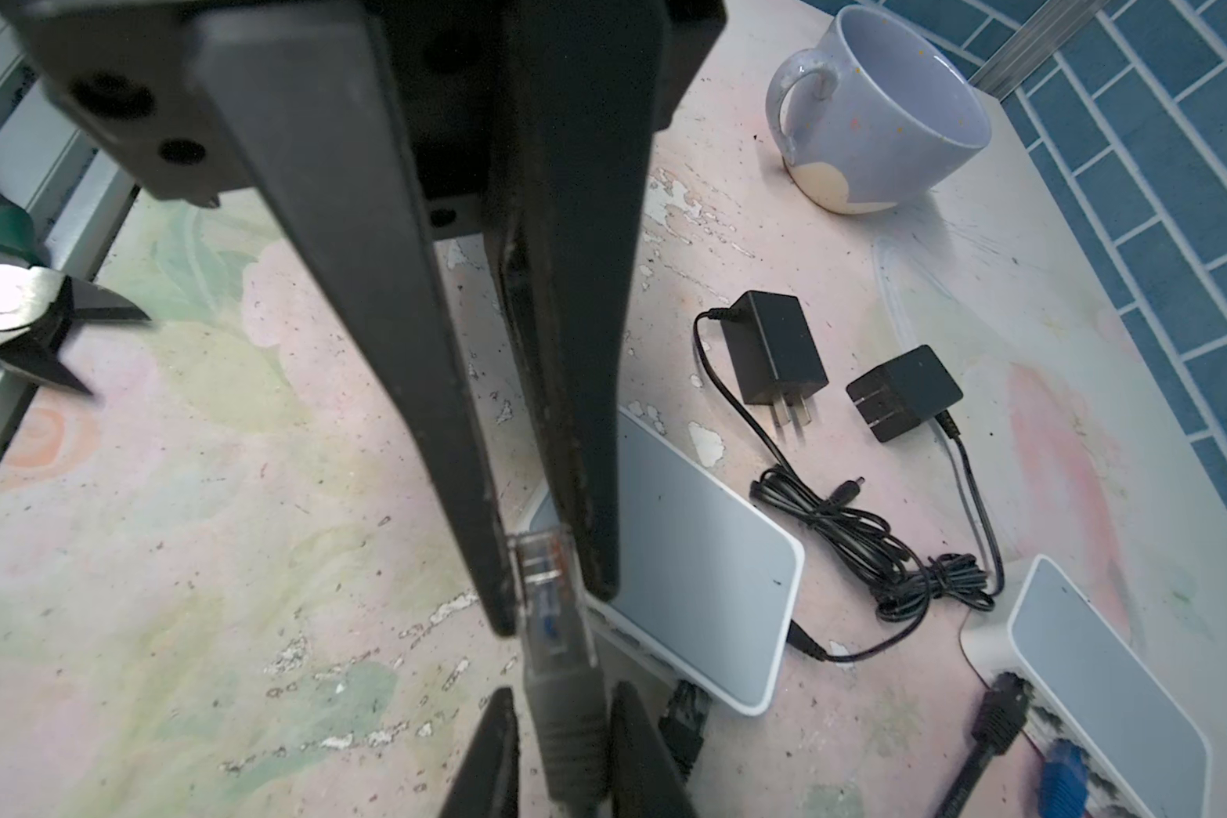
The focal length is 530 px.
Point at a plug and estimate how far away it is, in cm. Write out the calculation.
Pixel: (544, 579)
Opposite edges: (529, 531), (593, 812)
Apparent span = sqrt((593 - 529)**2 + (812 - 531)**2) = 288 px
Actual span ~ 4.6 cm
Distance from the camera = focal length * actual span / apparent span = 530 * 4.6 / 288 = 8.5 cm
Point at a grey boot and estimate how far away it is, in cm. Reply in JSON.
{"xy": [565, 729], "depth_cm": 8.8}
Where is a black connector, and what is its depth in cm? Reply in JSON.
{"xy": [683, 710], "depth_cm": 18.0}
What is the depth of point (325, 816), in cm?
14.8
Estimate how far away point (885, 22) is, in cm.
35.3
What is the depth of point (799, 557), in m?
0.213
